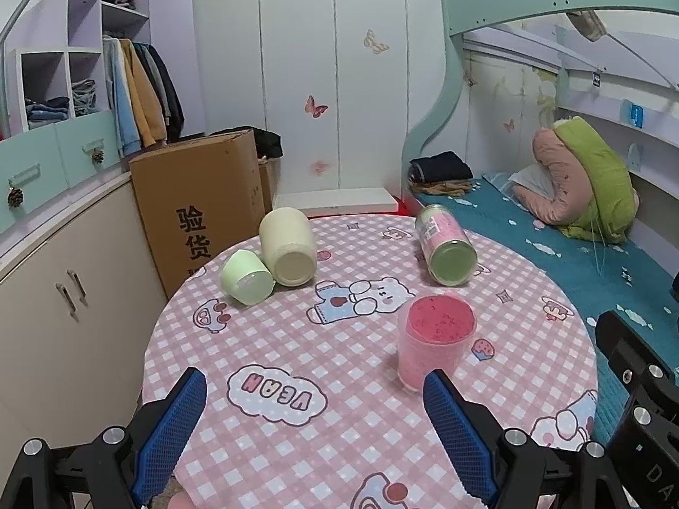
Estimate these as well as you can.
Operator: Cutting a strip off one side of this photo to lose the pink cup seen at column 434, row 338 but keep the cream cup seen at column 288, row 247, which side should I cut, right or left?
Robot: right
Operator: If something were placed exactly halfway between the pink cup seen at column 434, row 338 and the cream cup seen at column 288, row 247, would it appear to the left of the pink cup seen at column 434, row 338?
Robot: yes
